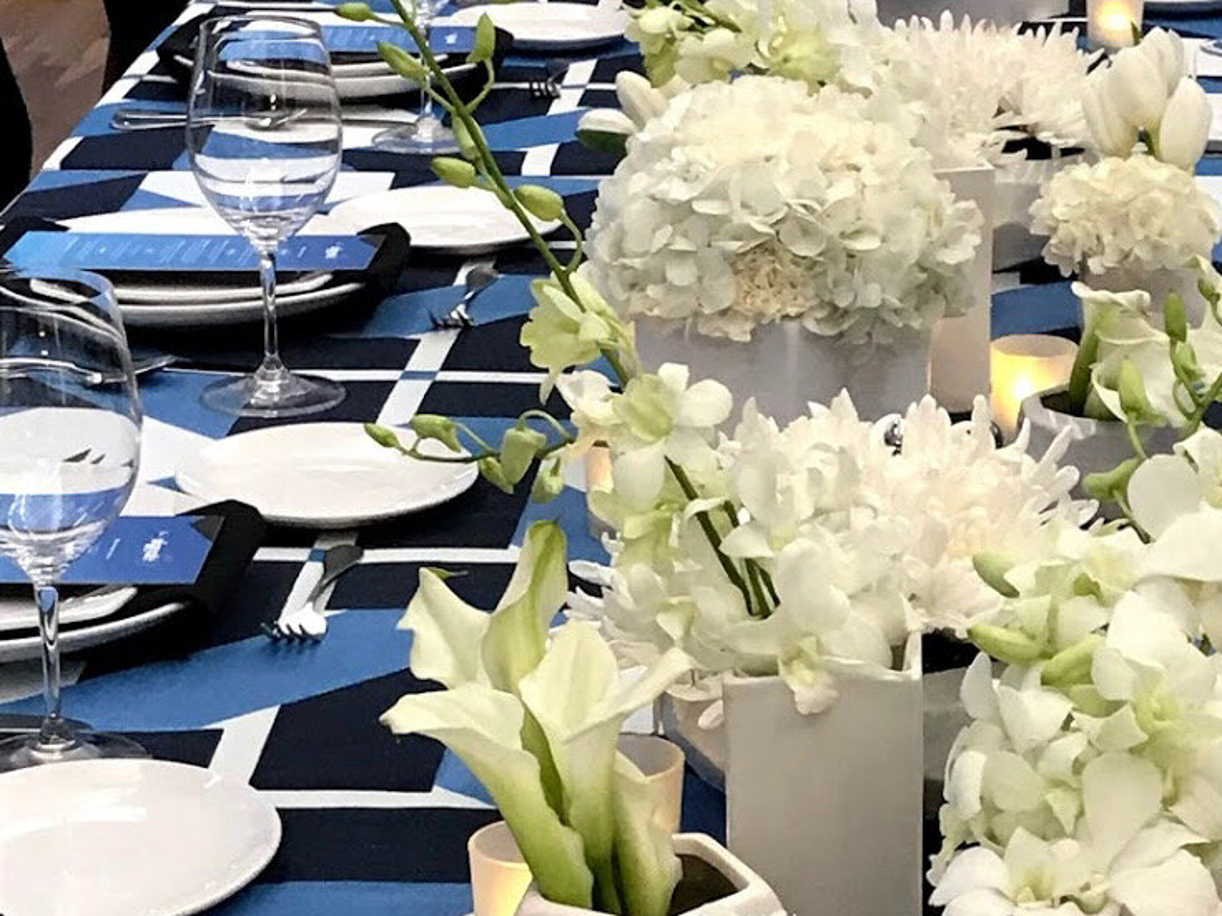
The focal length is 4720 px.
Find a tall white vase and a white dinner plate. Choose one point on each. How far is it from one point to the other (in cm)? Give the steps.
Tall white vase: at (797, 368), depth ≈ 210.7 cm
White dinner plate: at (318, 474), depth ≈ 229.3 cm
Gap across the image ≈ 24.3 cm
Depth gap = 229.3 - 210.7 = 18.6 cm
Distance = √(gap across the image² + depth gap²) = √(24.3² + 18.6²) = 30.6 cm
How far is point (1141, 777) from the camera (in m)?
1.513
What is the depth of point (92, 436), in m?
1.956
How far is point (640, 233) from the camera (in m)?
2.077
